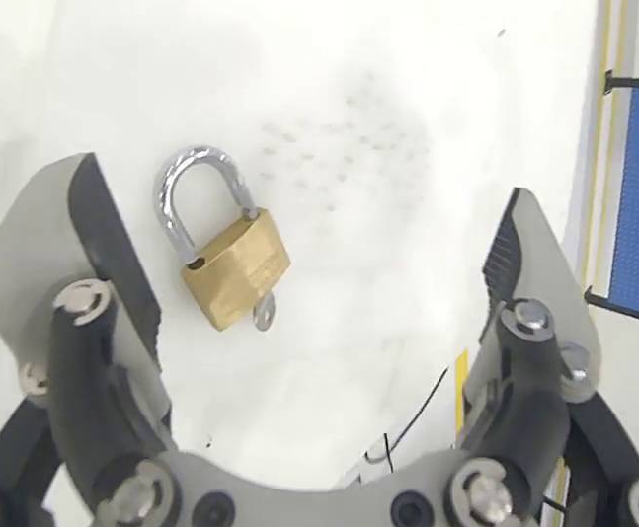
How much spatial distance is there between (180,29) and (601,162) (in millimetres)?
3170

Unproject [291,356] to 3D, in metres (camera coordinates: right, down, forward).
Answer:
(-0.015, 0.050, 0.269)

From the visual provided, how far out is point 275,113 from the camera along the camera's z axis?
207 millimetres

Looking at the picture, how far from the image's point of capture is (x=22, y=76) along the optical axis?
137 mm

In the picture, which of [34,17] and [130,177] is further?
[130,177]

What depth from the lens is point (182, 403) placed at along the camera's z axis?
225 mm

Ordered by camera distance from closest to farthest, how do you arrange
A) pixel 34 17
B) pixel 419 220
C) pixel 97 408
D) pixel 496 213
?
pixel 97 408 < pixel 34 17 < pixel 419 220 < pixel 496 213

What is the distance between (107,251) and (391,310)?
0.255 meters

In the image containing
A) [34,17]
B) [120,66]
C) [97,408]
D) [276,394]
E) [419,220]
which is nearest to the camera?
[97,408]

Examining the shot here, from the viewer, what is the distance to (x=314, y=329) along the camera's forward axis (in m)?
0.274

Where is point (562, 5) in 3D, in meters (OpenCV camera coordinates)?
(0.223, -0.234, 0.393)

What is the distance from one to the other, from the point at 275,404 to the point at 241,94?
168mm

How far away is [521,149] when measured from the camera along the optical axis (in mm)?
410

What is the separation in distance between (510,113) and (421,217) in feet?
0.461

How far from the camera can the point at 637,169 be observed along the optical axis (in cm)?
262.9

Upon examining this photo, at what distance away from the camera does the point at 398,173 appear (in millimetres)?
285

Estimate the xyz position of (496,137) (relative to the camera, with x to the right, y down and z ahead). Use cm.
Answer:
(14.3, -10.0, 36.7)

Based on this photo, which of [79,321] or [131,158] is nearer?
[79,321]

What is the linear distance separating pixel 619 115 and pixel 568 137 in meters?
2.626

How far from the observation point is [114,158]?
0.543 feet

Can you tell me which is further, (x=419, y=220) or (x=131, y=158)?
(x=419, y=220)

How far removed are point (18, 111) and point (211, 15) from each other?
7.8 cm

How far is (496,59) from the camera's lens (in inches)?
13.17
